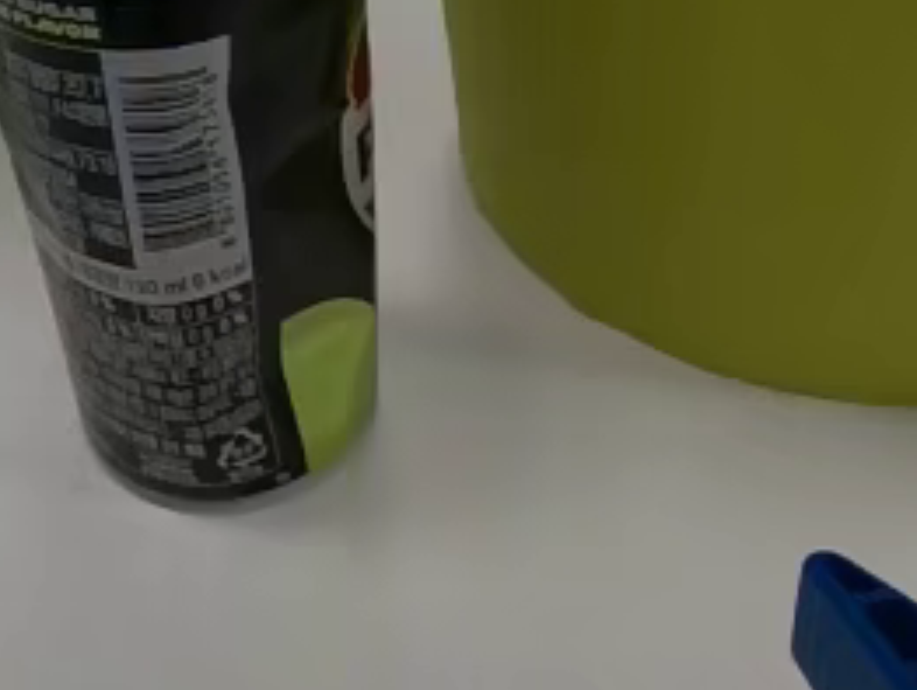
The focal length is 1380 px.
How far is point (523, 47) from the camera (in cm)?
22.7
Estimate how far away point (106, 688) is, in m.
0.198
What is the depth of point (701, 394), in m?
0.233
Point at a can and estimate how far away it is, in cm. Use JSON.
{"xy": [169, 36], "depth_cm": 16.8}
